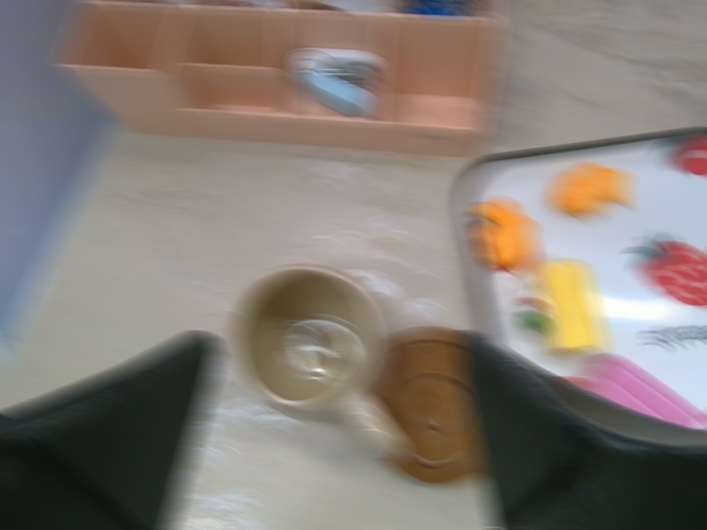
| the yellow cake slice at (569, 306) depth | 12.1 inches |
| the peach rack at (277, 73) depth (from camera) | 13.9 inches |
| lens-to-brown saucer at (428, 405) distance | 12.5 inches |
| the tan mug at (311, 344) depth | 13.2 inches |
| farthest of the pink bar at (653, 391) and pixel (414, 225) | pixel (414, 225) |
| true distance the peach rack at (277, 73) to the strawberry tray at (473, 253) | 8.4 inches |
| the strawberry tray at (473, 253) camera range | 13.3 inches |
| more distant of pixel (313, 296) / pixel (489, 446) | pixel (313, 296) |
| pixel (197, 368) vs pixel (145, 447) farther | pixel (197, 368) |
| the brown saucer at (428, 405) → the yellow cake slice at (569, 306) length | 4.9 inches |
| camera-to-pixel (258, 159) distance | 15.7 inches |
